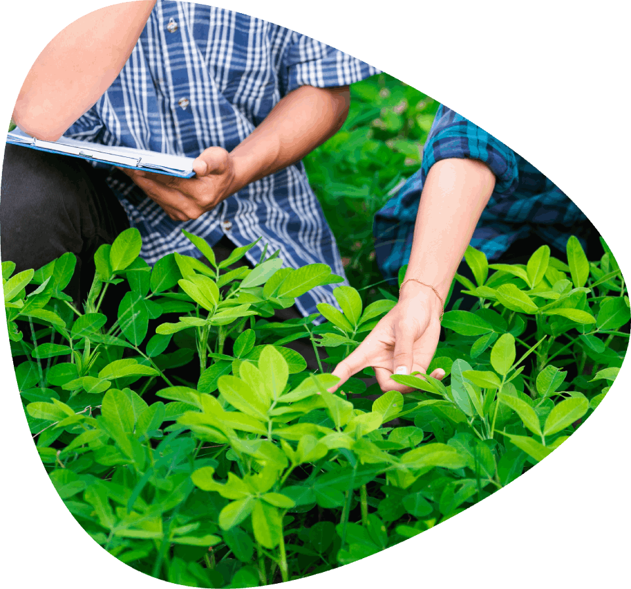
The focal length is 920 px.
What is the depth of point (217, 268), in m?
1.27
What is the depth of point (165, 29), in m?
1.47
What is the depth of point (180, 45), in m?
1.48
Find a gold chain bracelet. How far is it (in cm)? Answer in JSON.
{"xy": [431, 288], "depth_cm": 129.8}
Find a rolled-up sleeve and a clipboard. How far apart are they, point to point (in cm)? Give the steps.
Rolled-up sleeve: pixel (470, 146), depth ≈ 134.8 cm
Clipboard: pixel (109, 154), depth ≈ 127.7 cm
Gap in the image plane ≈ 51.3 cm
Depth gap = 134.8 - 127.7 = 7.1 cm
Total distance = √(gap in the image plane² + depth gap²) = √(51.3² + 7.1²) = 51.8 cm
